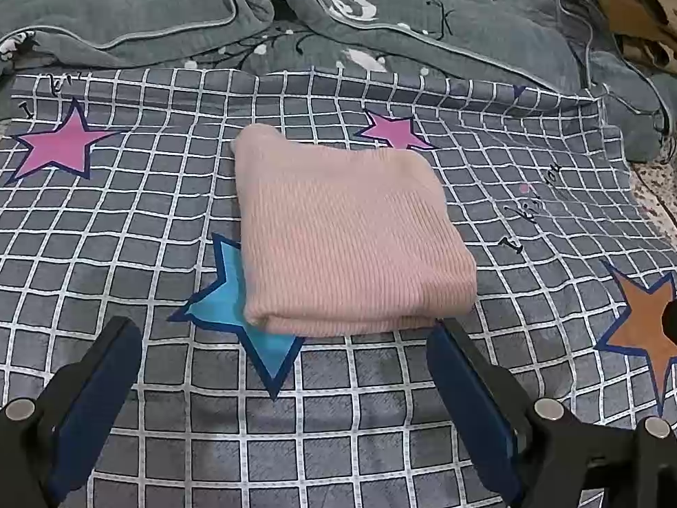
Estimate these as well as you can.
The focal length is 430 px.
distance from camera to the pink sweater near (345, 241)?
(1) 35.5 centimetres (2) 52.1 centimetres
(1)
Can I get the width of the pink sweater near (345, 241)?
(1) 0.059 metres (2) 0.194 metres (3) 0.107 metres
(2)
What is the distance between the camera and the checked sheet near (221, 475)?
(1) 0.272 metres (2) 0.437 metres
(1)
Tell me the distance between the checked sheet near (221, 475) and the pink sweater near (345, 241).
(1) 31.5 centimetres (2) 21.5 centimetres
(2)
